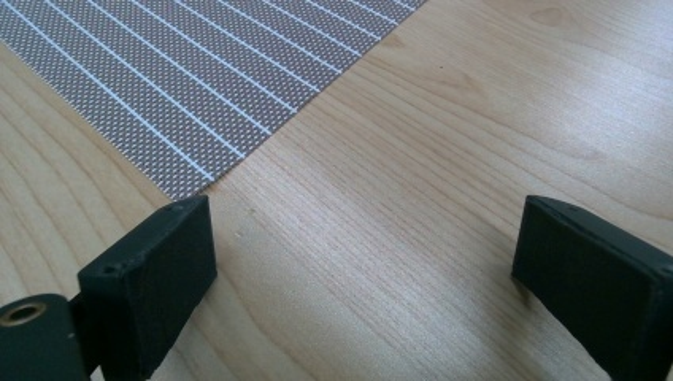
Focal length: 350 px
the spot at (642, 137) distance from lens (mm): 120
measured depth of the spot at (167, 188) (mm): 111
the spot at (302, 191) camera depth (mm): 111
